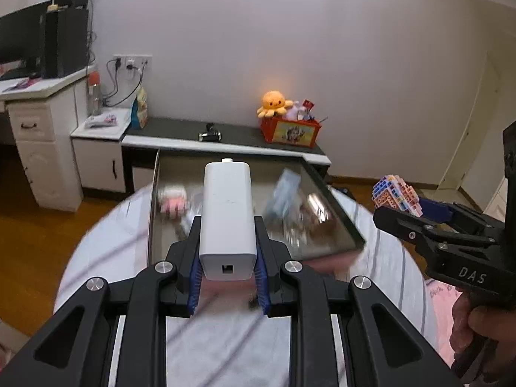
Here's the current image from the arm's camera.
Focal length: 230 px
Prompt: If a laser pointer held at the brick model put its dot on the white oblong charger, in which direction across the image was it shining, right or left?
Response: left

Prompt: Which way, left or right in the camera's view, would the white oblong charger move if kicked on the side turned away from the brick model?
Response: right

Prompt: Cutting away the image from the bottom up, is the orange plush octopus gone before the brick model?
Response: no

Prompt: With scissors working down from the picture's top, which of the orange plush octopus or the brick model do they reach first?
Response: the orange plush octopus

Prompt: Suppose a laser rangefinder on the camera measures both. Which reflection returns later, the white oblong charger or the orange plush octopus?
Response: the orange plush octopus

